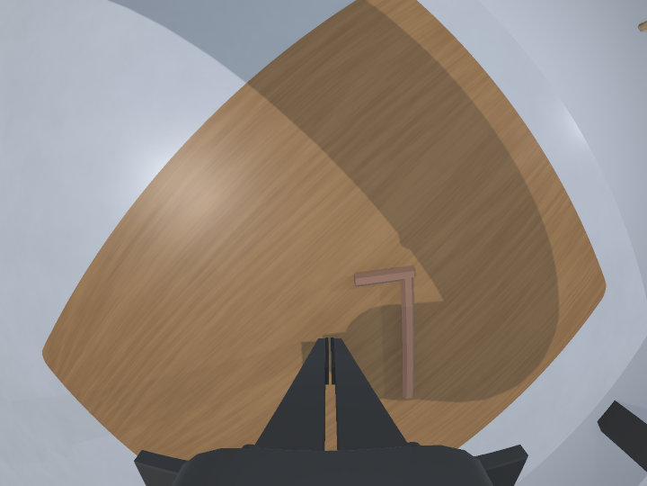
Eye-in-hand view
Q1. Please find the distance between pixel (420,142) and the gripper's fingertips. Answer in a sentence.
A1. From the fingertips, the distance to pixel (420,142) comes to 4 in.

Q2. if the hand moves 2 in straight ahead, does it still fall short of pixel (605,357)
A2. no

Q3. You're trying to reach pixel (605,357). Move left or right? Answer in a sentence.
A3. To line up with pixel (605,357), the gripper must shift right.

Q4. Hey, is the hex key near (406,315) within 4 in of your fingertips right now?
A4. yes

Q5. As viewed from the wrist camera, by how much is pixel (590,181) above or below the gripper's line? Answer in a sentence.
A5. According to the wrist camera, pixel (590,181) sits relative to the claw's center line at 4 in up.

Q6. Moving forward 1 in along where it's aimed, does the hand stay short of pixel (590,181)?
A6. no

